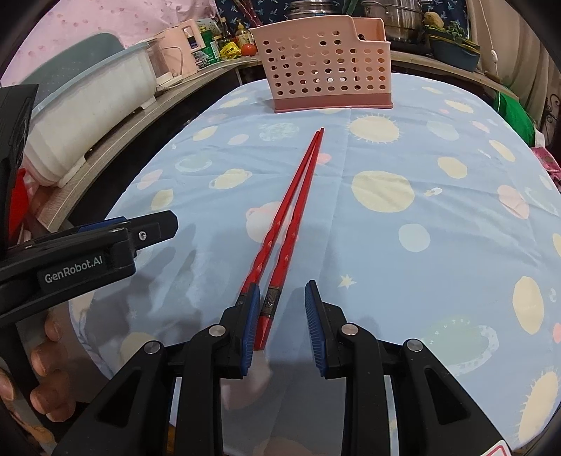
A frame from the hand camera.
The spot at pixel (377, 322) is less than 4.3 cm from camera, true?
No
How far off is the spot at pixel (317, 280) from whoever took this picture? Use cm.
13.3 cm
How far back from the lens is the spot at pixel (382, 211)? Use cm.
15.2 cm
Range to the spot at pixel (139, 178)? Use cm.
29.0 cm
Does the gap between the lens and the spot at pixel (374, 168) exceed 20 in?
No
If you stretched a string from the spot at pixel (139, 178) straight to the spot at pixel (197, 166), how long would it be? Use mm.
131 mm
